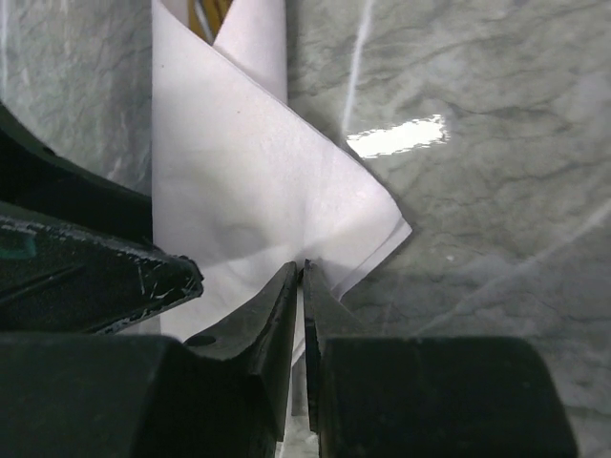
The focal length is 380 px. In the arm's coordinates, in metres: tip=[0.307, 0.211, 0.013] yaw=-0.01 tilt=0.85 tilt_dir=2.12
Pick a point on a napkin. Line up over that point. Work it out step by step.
Napkin: at (255, 193)
Going straight down, the gripper lands at: (299, 273)
Error right in the image ≈ -0.017 m
Error up in the image ≈ 0.032 m
Image right, in the arm's axes = (cos(yaw), sin(yaw)) = (cos(-0.01), sin(-0.01)) = (1.000, -0.010)
Image up, in the arm's axes = (-sin(yaw), cos(yaw)) = (0.010, 1.000)
Move = error right × image right + error up × image up = -0.017 × (1.000, -0.010) + 0.032 × (0.010, 1.000) = (-0.017, 0.032) m
New position = tip + move = (0.307, 0.211) + (-0.017, 0.032) = (0.290, 0.243) m
Distance to move = √((-0.017)² + 0.032²) = 0.036 m
Lined up before moving (within 0.02 m)? 0.036 ≥ 0.02, so no
